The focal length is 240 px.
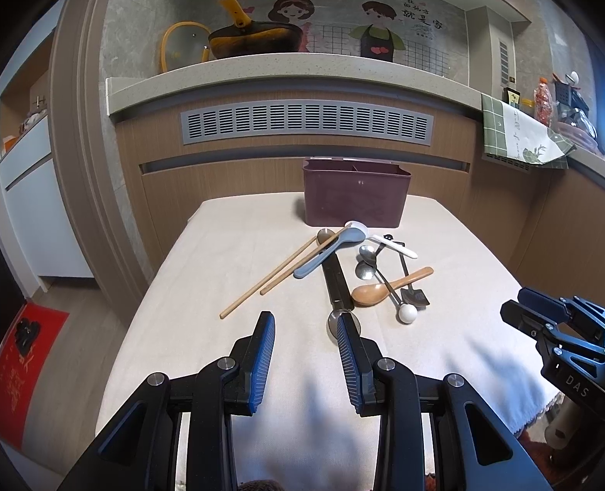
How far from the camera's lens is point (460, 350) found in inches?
7.85

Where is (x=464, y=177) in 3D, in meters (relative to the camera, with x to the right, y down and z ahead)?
(0.455, -0.197, 0.536)

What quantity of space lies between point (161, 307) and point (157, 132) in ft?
1.398

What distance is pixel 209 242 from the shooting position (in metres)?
0.381

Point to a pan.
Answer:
(253, 37)

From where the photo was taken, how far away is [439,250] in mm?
360

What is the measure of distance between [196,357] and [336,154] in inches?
19.07

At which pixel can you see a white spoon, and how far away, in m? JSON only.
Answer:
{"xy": [392, 246], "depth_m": 0.360}

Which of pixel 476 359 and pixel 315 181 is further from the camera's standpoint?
pixel 315 181

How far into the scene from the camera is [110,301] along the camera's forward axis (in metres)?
0.546

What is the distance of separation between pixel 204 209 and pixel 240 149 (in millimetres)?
157

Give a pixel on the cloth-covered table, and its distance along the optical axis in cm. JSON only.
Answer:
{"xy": [211, 335], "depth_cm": 22.7}

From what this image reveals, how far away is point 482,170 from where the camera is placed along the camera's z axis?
0.522 metres

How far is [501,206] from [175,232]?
3.357 feet

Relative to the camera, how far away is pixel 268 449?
5.20 inches

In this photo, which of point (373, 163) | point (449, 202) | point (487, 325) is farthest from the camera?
point (449, 202)

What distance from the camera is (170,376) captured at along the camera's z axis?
7.08 inches

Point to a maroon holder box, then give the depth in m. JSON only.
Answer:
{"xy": [355, 198], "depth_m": 0.386}

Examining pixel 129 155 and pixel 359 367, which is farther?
pixel 129 155

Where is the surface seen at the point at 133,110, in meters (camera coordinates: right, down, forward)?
(-0.409, -0.337, 0.399)

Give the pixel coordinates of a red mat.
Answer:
[22, 365]

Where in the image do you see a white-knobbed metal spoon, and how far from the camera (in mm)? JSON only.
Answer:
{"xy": [385, 281], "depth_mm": 286}

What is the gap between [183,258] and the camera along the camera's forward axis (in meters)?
0.343
